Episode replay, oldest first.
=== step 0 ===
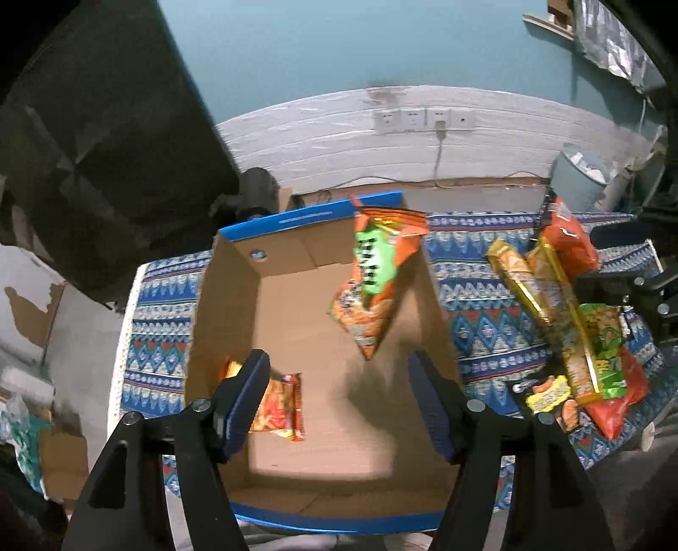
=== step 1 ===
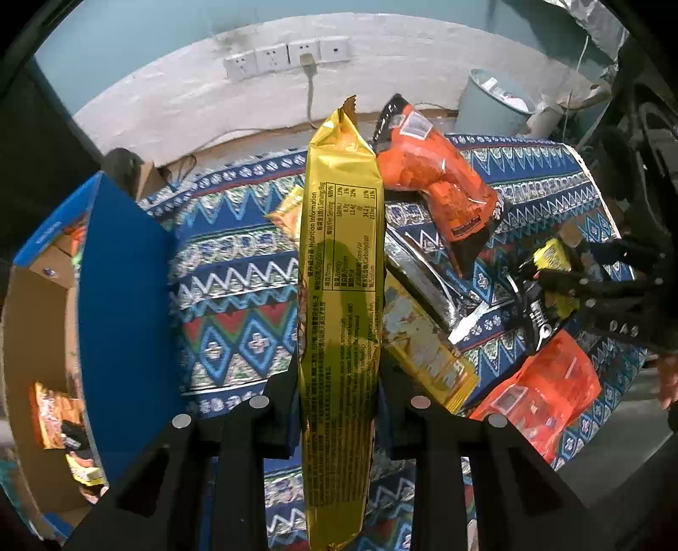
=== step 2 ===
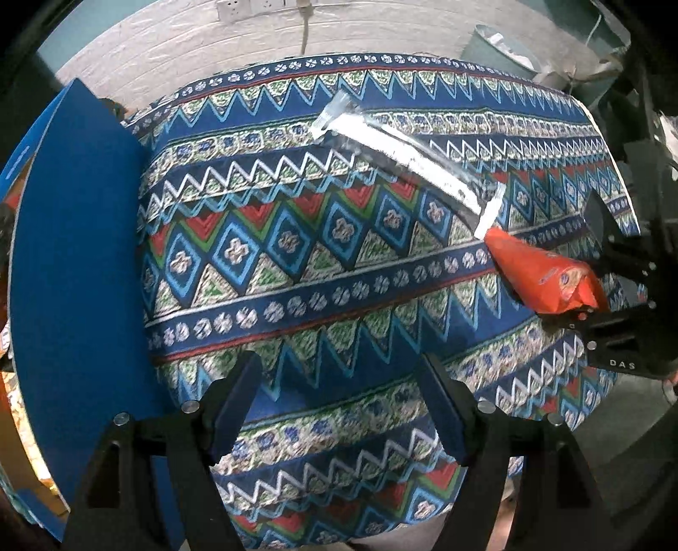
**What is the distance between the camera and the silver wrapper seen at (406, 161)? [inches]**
6.4 inches.

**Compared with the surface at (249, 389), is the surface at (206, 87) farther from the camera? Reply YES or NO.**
YES.

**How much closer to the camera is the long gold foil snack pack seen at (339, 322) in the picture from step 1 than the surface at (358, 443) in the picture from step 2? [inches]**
2.1 inches.

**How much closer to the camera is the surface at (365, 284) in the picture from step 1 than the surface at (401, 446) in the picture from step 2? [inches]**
2.1 inches.

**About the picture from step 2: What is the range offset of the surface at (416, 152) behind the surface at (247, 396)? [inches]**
2.7 inches.

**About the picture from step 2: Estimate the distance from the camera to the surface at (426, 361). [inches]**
3.9 inches.

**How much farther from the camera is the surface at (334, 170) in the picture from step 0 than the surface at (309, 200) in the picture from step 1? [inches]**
30.8 inches.

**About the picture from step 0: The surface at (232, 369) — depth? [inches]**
9.7 inches.

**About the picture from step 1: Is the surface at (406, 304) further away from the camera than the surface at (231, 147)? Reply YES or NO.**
NO.

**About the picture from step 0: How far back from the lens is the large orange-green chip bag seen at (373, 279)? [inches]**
9.0 inches.

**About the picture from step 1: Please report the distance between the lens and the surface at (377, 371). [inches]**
3.6 inches.

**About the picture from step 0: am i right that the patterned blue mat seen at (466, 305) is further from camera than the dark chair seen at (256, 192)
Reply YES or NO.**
NO.

